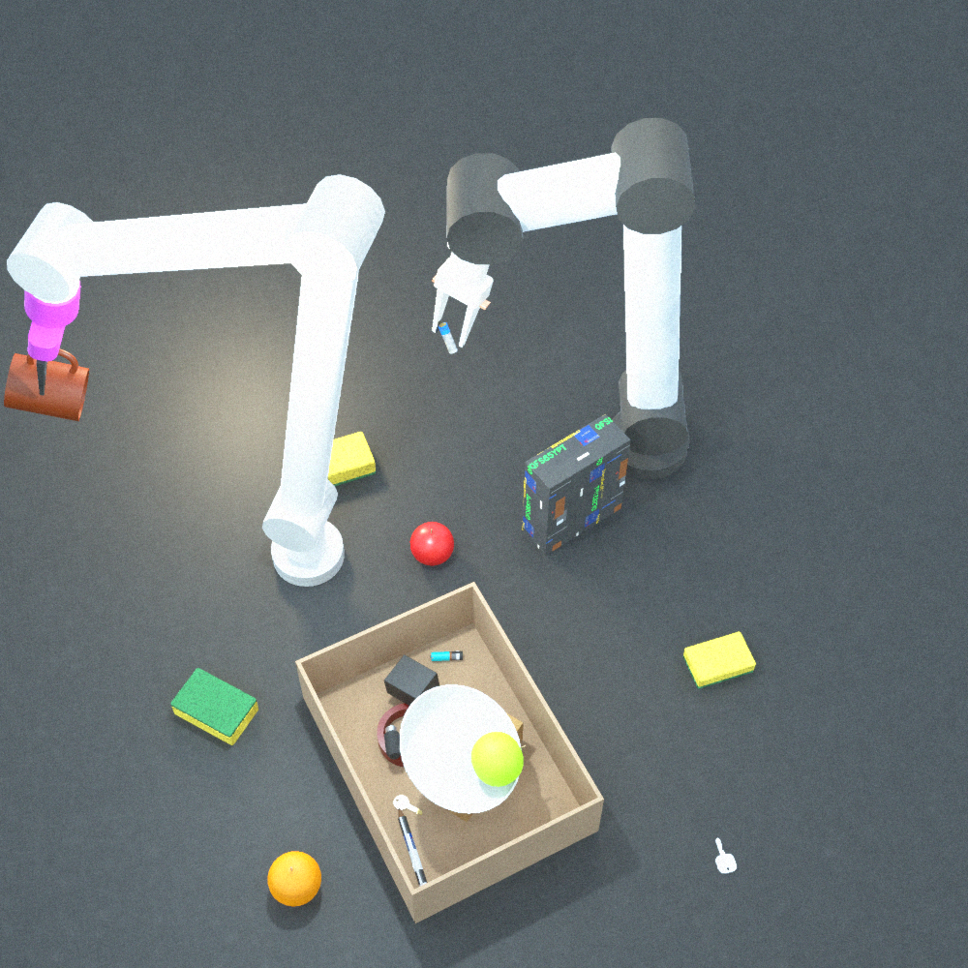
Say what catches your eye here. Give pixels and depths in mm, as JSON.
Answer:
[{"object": "battery", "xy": [446, 655], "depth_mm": 2324}, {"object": "marker", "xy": [411, 848], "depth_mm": 2147}]

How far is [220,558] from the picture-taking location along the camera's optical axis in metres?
2.445

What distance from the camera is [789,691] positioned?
230.8 cm

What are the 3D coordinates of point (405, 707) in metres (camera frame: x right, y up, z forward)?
(-0.121, -0.342, 2.262)

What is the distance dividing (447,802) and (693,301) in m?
1.129

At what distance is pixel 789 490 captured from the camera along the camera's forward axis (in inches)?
99.34

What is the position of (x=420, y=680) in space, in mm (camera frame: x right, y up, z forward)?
(-96, -299, 2241)

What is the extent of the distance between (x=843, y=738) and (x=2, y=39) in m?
2.280

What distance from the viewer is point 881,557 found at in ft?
8.031

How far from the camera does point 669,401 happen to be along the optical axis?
2.413 metres

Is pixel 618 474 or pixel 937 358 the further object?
pixel 937 358

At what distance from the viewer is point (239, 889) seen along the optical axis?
2128 millimetres

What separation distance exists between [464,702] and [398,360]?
0.755 m

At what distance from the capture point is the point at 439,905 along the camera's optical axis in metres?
2.091

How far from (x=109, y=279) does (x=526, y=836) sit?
1383 millimetres

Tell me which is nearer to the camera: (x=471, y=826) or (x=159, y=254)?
(x=159, y=254)

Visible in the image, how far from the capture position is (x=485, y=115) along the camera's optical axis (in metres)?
3.052

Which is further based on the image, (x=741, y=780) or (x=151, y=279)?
(x=151, y=279)
